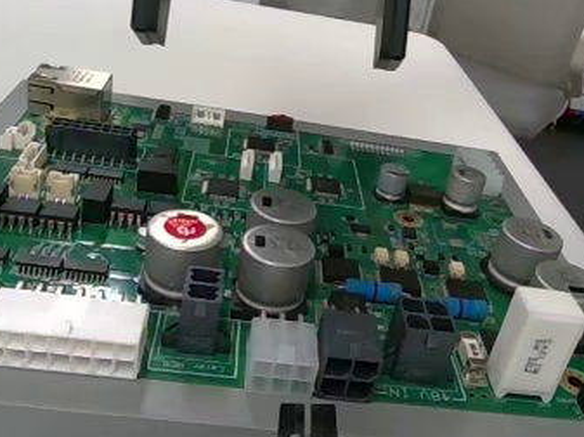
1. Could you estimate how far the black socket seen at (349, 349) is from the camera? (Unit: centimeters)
14.1 centimeters
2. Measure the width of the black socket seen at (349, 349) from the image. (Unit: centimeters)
1.3 centimeters
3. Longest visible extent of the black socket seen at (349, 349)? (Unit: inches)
0.7 inches
